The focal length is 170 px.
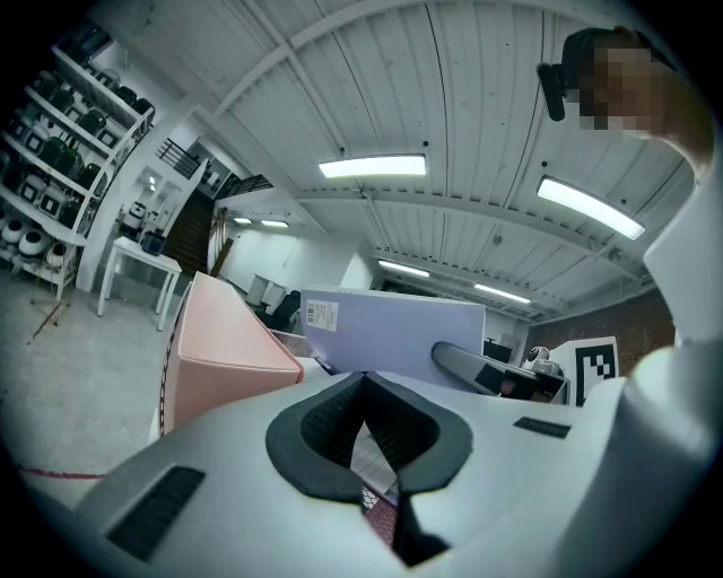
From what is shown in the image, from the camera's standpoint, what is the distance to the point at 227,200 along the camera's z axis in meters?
4.557

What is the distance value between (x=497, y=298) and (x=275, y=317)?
5.155m

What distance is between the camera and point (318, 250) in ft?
13.192

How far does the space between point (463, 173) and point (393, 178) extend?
2.903 feet

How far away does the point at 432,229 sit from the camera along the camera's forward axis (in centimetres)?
272.7

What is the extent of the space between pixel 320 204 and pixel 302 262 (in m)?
1.491

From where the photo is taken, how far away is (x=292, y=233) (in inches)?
175.27

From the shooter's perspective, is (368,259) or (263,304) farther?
(368,259)

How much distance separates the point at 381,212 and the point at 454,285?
2.617m

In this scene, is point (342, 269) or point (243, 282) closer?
point (342, 269)

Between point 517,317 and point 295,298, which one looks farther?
point 517,317

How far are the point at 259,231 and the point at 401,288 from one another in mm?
4870

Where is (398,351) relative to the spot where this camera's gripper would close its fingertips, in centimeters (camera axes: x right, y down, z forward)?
(3.4, 2.3, 8.6)

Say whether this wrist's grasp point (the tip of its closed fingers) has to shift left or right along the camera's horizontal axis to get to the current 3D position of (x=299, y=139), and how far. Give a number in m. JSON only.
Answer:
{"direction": "left", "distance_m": 0.861}

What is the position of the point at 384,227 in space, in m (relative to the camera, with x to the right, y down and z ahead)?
(0.431, -1.217, 3.277)

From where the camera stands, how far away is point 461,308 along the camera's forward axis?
0.561 feet

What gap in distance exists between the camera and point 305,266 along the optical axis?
13.074ft

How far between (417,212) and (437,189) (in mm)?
614

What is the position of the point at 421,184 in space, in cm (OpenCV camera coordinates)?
(75.1, -132.8, 191.9)

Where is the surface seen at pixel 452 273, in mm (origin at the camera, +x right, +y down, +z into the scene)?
(1999, -326, 3555)

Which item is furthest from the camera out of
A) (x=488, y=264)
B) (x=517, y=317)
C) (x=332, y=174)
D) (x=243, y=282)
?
(x=243, y=282)

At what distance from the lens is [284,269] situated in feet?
13.727

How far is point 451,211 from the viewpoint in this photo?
6.224 ft

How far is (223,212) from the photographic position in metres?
4.370

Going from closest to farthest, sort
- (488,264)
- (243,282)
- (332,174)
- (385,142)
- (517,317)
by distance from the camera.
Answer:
(385,142) < (332,174) < (488,264) < (517,317) < (243,282)

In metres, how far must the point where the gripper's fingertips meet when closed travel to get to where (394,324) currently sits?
0.099

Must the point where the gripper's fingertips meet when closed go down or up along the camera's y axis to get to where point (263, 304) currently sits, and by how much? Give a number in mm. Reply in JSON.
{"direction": "down", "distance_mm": 272}
